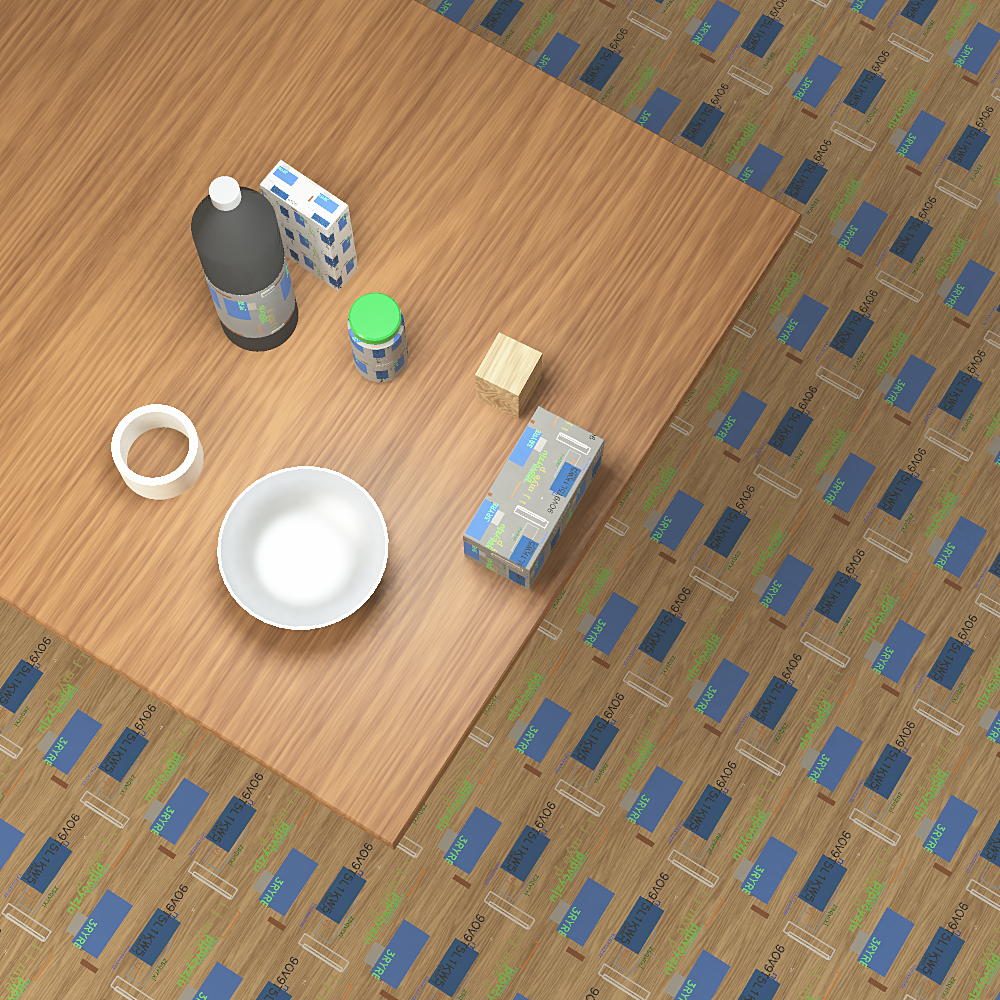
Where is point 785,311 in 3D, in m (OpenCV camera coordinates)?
(0.419, -0.277, 3.149)

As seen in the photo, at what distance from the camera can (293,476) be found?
7.579 ft

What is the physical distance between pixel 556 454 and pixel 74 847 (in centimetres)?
103.3

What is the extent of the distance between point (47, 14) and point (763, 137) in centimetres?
116.7

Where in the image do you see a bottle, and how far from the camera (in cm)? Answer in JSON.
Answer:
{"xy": [245, 265], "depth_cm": 218.8}

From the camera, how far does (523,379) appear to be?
2312 mm

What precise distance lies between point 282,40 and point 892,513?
1.118 metres

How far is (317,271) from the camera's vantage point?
2410mm

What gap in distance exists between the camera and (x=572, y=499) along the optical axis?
89.69 inches

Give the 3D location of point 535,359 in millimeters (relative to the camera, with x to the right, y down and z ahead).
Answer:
(38, -152, 2319)

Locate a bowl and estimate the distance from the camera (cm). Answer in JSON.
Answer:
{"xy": [302, 548], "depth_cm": 232.3}

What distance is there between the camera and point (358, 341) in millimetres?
2292

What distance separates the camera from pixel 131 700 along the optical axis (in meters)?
2.970

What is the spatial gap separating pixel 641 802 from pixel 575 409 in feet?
2.476

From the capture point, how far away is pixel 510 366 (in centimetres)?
231.7

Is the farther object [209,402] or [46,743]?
[46,743]

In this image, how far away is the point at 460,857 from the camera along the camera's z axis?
2898mm

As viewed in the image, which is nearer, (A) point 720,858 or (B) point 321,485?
(B) point 321,485

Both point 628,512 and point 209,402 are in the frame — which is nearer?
point 209,402
